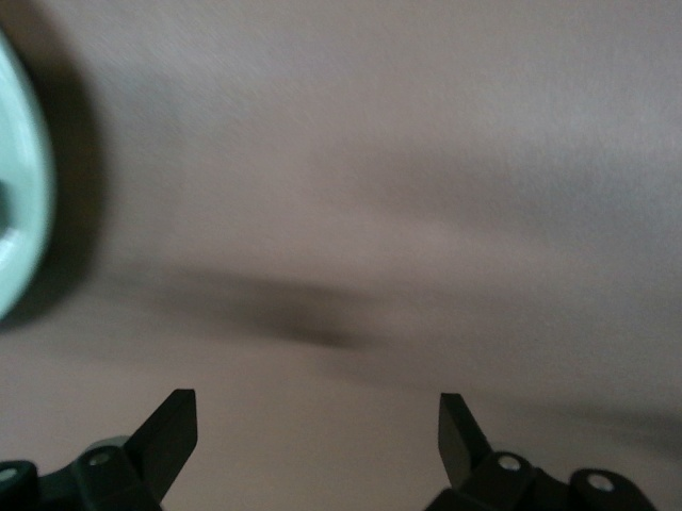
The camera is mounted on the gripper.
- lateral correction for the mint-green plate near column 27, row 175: left
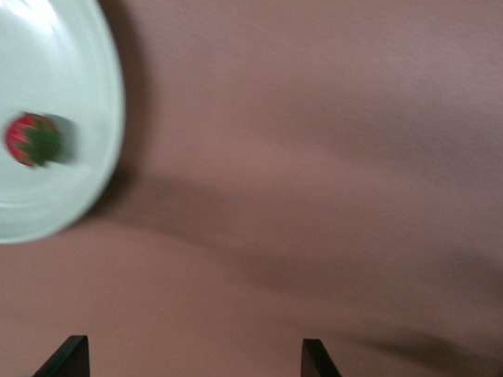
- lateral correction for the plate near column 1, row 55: left
